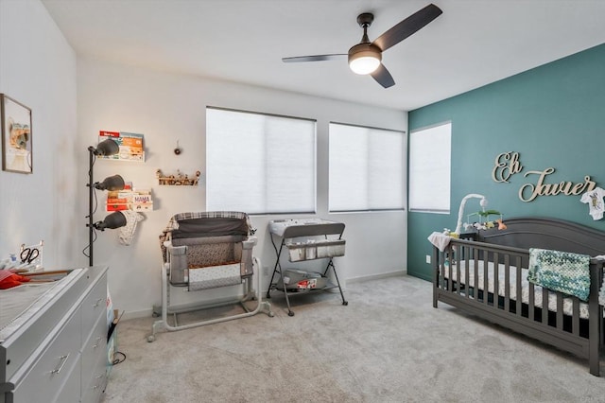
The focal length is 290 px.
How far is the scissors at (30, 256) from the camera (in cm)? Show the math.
Edge pixels: (19, 254), (39, 254)
Actual size parallel to the image plane: about 11.8 cm
Size in pixels = 39 - 19 = 20 px
Distance from the camera = focal length * actual size / size in pixels = 290 * 11.8 / 20 = 171.1 cm
